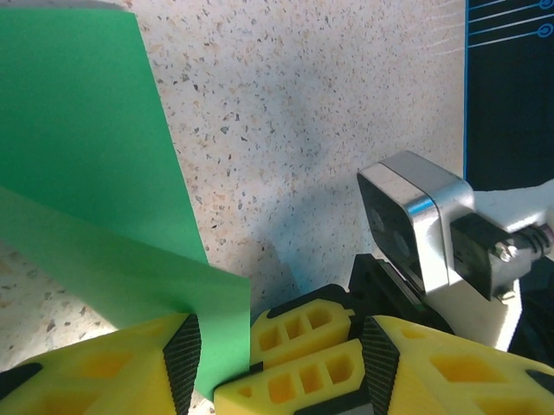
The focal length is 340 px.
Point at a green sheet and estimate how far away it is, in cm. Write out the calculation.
Location: (95, 203)
Opposite edges: (10, 243), (180, 171)
Size in pixels = sqrt((180 - 10)**2 + (243 - 171)**2) = 185 px
Real size ~ 5.7 cm
Distance = focal length * real size / size in pixels = 340 * 5.7 / 185 = 10.5 cm
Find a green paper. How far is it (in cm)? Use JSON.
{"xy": [147, 283], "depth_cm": 8.9}
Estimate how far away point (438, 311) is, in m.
0.145
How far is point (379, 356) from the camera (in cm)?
8.0
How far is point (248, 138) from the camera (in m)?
0.157
